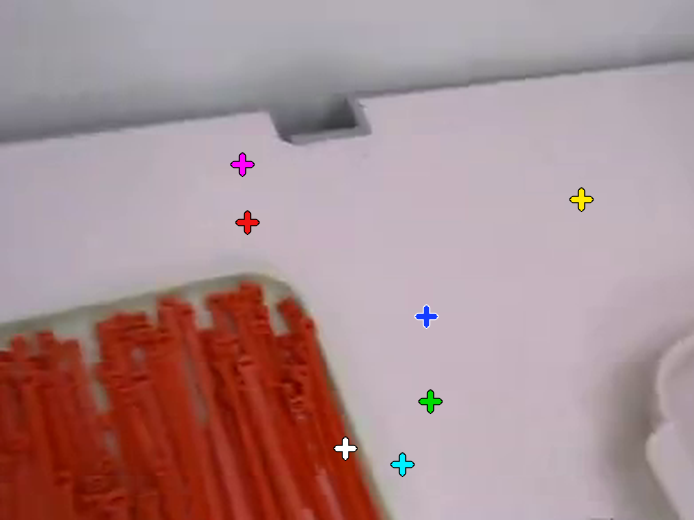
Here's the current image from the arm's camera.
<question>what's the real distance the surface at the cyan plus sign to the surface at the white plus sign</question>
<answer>about 4 centimetres</answer>
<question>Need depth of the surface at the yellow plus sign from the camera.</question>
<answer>about 51 centimetres</answer>
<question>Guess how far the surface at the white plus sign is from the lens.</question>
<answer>about 35 centimetres</answer>
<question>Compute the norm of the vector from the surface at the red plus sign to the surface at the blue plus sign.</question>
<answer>about 12 centimetres</answer>
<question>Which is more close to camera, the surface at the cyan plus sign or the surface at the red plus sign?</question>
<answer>the surface at the cyan plus sign</answer>
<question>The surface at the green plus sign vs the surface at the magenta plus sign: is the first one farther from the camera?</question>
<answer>no</answer>
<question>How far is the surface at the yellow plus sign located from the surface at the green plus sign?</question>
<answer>about 21 centimetres</answer>
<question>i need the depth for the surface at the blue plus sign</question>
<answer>about 42 centimetres</answer>
